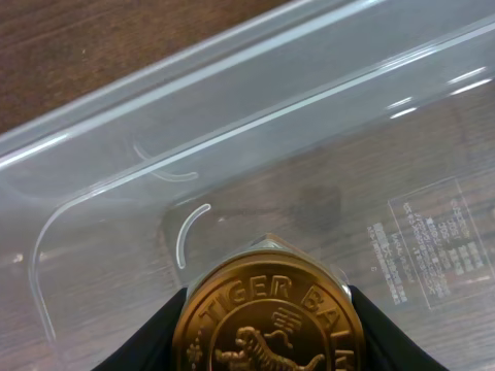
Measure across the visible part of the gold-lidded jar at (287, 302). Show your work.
Physical size ≈ 3.5 cm
Opposite edges: (187, 302), (350, 302)
Size in the image = 350 − 187 = 163 px
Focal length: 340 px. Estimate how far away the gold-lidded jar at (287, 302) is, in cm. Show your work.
Distance = focal length × physical size ÷ size in the image = 340 × 3.5 ÷ 163 = 7.3 cm
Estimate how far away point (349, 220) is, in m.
0.146
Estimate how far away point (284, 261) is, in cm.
7.3
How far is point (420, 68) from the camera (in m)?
0.143
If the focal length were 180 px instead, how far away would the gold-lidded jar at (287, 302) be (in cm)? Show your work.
Distance = focal length × physical size ÷ size in the image = 180 × 3.5 ÷ 163 = 3.9 cm
